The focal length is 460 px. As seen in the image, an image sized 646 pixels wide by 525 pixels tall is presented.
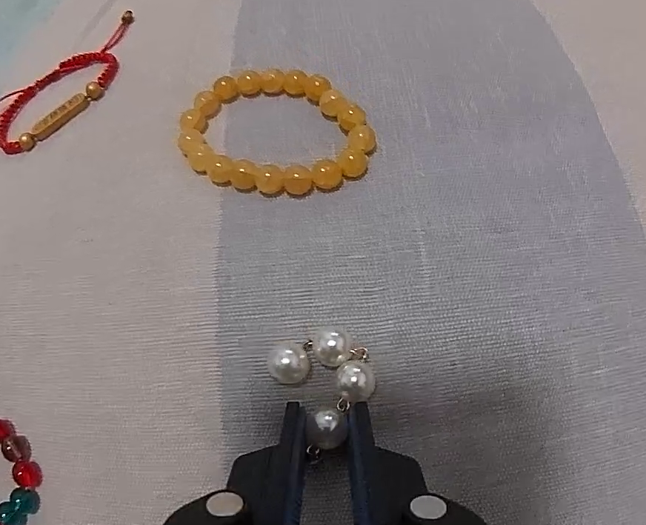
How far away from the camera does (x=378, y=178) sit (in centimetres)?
15.2

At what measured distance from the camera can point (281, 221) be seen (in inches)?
5.84

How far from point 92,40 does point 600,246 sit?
26.2 cm

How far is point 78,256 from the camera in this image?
151mm

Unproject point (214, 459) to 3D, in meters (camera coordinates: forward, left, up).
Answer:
(0.121, 0.032, -0.056)

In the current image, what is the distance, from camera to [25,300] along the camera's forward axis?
0.147 m

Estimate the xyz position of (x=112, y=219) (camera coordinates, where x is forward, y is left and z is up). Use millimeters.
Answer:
(155, 77, 17)

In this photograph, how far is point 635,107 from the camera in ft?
0.522

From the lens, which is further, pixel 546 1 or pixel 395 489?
pixel 546 1

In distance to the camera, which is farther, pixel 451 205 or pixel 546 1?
pixel 546 1

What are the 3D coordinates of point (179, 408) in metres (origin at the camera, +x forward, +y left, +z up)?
(0.127, 0.043, -0.043)

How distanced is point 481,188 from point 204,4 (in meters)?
0.173

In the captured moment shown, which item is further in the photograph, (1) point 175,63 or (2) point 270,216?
(1) point 175,63

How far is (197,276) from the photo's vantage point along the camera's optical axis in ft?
0.470

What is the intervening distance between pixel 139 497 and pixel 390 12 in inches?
8.70

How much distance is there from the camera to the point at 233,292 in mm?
140

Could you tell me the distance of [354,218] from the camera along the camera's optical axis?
5.77 inches

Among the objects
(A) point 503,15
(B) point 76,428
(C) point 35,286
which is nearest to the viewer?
(B) point 76,428

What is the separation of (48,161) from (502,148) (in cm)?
18.6

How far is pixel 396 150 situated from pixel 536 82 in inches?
2.92

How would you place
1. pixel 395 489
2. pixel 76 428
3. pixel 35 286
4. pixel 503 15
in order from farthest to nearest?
pixel 503 15
pixel 35 286
pixel 76 428
pixel 395 489

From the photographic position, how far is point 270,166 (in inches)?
5.96

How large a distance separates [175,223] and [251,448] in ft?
0.260
